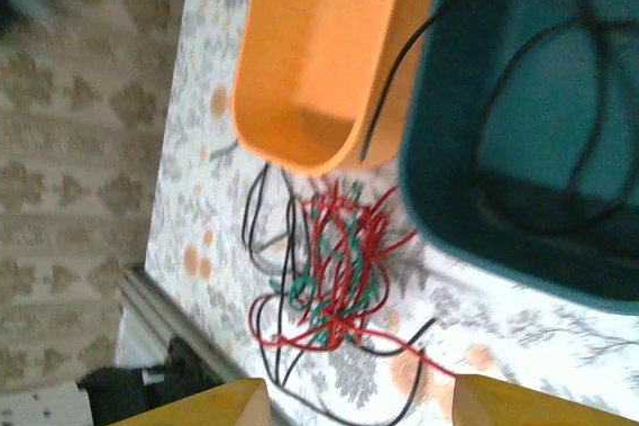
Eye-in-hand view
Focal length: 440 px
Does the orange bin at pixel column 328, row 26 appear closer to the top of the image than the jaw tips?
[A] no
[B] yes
B

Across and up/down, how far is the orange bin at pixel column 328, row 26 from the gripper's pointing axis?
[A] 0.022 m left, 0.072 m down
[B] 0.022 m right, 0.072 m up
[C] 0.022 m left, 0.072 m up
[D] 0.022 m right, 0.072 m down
C

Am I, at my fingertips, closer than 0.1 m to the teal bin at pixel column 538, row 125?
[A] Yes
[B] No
B

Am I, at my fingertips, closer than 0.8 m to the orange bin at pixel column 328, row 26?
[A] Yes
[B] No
A

